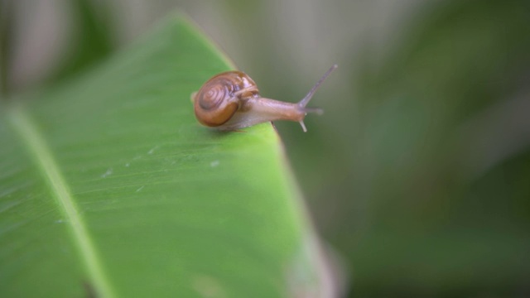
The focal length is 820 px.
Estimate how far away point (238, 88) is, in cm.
15.3
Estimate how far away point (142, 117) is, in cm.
15.1
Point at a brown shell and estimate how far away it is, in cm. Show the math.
Pixel: (223, 97)
Edge pixels: (196, 117), (249, 77)
Apparent size = √((249 - 196)² + (117 - 77)²) = 66 px
Physical size ≈ 1.2 cm
Distance from the camera = focal length · physical size / apparent size = 820 · 1.2 / 66 = 14.9 cm
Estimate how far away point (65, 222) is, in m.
0.126
